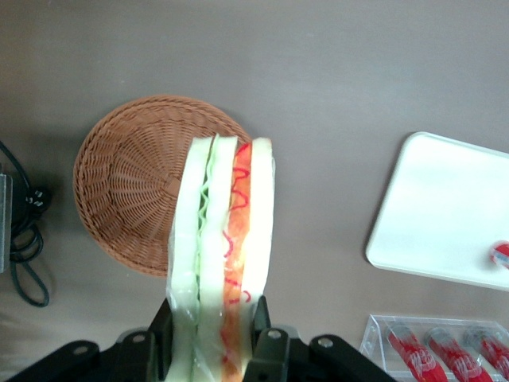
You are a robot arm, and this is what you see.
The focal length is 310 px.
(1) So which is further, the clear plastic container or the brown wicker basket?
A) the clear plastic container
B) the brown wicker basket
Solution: A)
